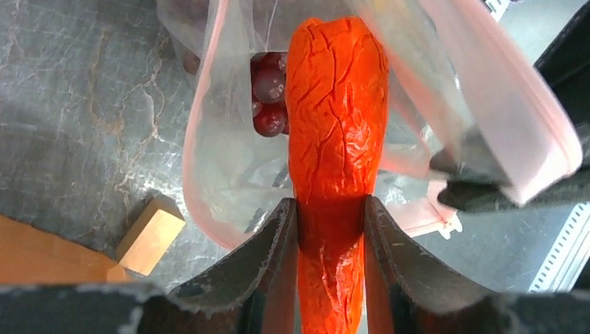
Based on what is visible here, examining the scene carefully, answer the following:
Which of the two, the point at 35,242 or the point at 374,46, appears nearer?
the point at 374,46

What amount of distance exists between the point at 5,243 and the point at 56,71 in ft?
0.38

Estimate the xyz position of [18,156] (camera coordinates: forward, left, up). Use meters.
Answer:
(0.294, 0.183, 0.007)

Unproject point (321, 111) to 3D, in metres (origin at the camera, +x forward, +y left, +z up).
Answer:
(0.128, -0.008, 0.017)

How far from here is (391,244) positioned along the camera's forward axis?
0.309ft

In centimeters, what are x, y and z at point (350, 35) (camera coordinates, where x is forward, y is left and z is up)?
(12.2, -1.7, 4.0)

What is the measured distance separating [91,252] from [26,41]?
143 mm

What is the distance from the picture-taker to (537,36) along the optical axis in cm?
46.9

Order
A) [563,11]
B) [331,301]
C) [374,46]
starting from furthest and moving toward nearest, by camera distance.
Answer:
[563,11] → [331,301] → [374,46]

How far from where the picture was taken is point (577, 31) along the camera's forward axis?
105 mm

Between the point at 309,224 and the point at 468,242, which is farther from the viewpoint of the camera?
the point at 468,242

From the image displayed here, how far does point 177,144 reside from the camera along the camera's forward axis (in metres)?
0.33

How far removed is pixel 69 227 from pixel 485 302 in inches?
13.38

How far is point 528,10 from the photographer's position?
0.45m

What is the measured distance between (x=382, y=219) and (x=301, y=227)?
0.076 feet

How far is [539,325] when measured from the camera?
0.03 metres

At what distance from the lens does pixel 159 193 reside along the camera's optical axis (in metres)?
0.34

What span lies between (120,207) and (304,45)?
0.831 feet

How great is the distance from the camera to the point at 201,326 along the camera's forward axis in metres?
0.03

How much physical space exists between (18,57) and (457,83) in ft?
0.95

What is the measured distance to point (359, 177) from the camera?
0.13 m

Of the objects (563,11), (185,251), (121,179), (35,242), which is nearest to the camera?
(35,242)

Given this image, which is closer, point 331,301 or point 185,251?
point 331,301
